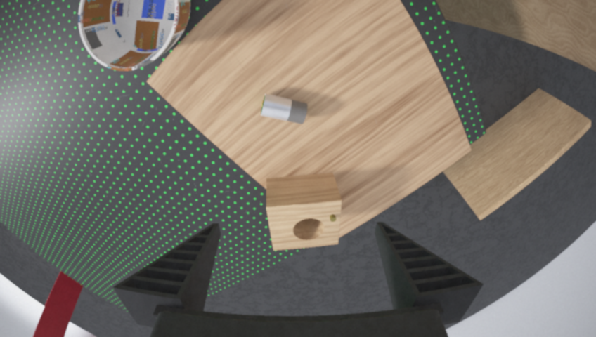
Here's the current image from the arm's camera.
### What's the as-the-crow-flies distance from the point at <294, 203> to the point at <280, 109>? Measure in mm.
116 millimeters.

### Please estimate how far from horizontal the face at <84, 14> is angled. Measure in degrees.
89°.

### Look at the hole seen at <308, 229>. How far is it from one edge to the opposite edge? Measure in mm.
43 millimeters.

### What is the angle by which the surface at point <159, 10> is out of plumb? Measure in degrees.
90°.

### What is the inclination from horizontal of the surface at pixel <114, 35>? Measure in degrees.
79°.

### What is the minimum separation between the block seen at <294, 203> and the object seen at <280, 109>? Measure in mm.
86 millimeters.

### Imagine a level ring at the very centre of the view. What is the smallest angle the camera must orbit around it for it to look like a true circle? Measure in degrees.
35°.

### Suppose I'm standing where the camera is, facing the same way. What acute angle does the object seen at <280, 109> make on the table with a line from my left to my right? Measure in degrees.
16°.

